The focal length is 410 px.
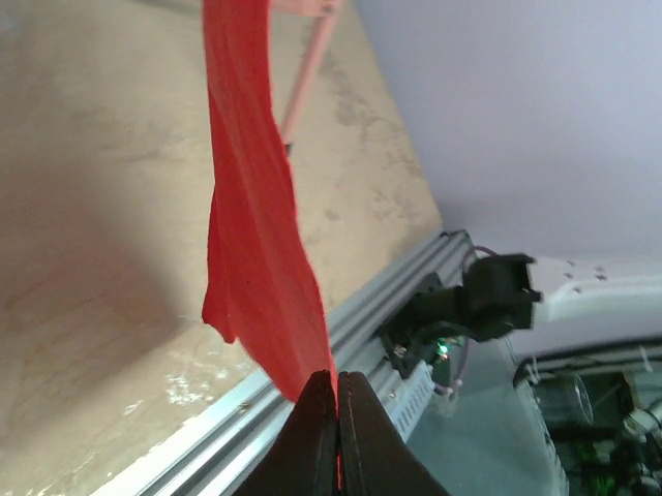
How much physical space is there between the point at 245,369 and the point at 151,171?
0.526ft

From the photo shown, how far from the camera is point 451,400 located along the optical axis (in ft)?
1.78

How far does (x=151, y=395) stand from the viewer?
0.24m

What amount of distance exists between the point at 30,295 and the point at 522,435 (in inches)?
30.76

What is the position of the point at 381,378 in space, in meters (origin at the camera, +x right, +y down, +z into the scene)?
(0.053, 0.140, 0.435)

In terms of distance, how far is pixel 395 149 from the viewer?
2.129 feet

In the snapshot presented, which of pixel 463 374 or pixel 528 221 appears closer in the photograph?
pixel 463 374

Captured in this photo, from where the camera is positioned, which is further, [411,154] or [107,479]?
[411,154]

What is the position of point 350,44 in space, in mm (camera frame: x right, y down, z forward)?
(28, -319, 626)

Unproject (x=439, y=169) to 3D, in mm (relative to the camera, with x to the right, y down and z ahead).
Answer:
(201, -150, 762)

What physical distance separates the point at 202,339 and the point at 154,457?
77 millimetres

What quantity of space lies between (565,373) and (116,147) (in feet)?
2.68

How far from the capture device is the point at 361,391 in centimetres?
7.8

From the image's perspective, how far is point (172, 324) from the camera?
266 millimetres

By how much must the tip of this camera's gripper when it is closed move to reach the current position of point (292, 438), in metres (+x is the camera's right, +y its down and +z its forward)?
(-0.007, -0.005, -0.034)

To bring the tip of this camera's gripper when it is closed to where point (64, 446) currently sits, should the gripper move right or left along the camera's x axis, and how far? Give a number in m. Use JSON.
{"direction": "left", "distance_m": 0.137}

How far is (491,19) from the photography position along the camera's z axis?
2.145 ft

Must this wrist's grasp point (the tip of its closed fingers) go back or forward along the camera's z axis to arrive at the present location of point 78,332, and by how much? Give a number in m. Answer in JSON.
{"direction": "forward", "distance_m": 0.126}

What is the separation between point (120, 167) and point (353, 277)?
26.1cm

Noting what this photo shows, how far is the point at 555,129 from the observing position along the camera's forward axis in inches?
25.71

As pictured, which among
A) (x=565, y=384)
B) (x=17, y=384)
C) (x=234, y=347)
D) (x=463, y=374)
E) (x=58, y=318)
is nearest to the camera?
(x=17, y=384)

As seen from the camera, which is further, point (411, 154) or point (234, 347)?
point (411, 154)

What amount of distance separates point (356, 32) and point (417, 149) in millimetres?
233

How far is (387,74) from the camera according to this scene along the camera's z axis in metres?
0.76

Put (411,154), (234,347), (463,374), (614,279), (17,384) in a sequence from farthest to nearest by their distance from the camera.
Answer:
(411,154) > (463,374) > (614,279) > (234,347) > (17,384)

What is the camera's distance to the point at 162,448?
239 mm

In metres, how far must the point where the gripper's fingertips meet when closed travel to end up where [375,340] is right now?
0.37
